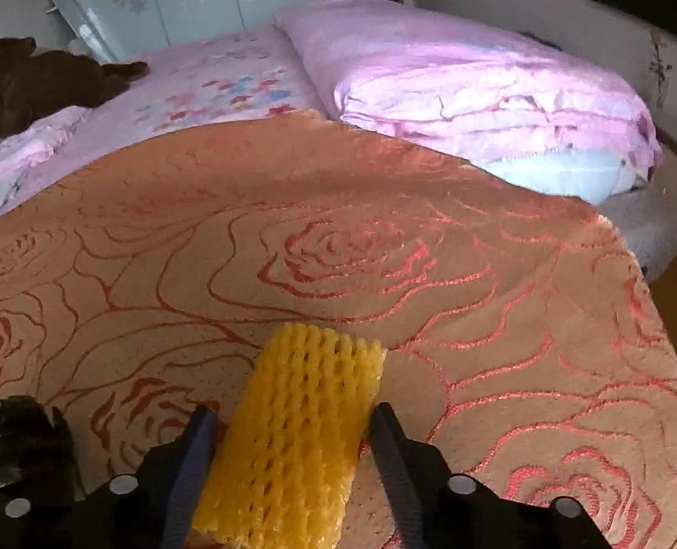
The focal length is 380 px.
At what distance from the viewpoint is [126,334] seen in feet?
0.504

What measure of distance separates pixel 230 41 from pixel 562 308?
1964 millimetres

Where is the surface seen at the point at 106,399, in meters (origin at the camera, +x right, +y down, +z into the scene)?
(-0.097, 0.051, 0.129)

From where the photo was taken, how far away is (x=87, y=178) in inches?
11.84

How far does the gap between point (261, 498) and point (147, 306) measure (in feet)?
0.376

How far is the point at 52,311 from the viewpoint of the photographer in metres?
0.166

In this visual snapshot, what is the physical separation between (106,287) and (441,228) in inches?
7.34

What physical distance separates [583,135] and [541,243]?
0.665m

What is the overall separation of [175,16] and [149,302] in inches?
142.73

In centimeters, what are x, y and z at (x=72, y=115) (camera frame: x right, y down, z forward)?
(-84.9, -57.0, 93.1)

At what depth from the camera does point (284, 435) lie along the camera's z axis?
104 mm

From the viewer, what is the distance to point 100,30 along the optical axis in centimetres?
236.8

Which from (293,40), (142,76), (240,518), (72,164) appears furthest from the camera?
(142,76)

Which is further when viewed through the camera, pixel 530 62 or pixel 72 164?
pixel 72 164

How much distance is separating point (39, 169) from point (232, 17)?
2.880 m

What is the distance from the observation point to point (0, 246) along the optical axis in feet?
0.726

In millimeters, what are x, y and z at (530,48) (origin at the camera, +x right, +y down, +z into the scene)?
(484, -567, 708)

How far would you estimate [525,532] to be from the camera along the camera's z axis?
0.059 m

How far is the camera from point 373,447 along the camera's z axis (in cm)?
10.7

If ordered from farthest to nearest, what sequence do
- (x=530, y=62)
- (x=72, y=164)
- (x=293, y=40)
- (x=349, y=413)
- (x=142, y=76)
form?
(x=142, y=76), (x=293, y=40), (x=72, y=164), (x=530, y=62), (x=349, y=413)

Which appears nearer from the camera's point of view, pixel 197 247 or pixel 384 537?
pixel 384 537

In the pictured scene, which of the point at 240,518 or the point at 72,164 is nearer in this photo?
the point at 240,518

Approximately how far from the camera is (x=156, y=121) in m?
0.767
